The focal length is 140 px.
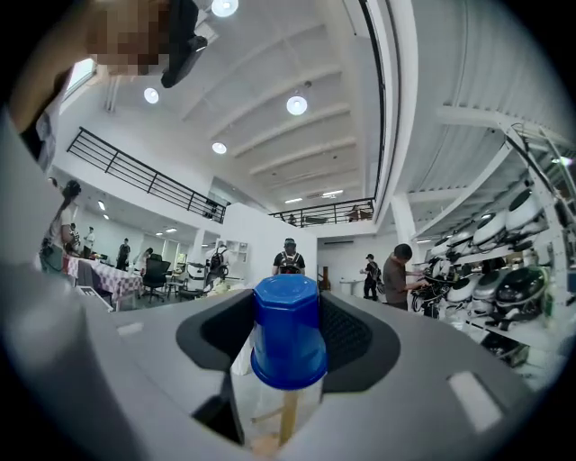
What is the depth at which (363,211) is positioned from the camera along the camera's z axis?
15.963 ft

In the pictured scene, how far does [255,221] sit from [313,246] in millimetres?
2201

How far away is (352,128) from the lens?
4.43 meters

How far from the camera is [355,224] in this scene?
4431mm

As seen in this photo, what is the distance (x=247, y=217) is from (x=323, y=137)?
4495 millimetres

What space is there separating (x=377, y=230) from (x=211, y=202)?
6374 mm

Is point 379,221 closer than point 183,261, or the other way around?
point 379,221

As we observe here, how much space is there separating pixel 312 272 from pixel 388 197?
236.6 centimetres

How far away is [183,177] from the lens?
414.5 centimetres

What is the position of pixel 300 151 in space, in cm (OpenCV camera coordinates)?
(54.7, -333.0, 582.4)

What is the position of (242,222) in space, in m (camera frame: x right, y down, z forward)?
(-1.663, -0.044, 4.803)

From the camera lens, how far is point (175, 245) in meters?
7.05

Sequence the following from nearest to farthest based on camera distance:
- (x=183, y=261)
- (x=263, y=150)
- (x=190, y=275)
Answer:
(x=190, y=275), (x=263, y=150), (x=183, y=261)

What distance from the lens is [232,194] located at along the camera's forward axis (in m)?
7.12

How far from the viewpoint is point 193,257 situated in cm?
416.1

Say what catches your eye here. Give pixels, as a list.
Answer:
- blue cup (289, 329)

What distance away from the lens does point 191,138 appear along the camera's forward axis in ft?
13.96

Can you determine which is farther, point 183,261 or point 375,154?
point 183,261
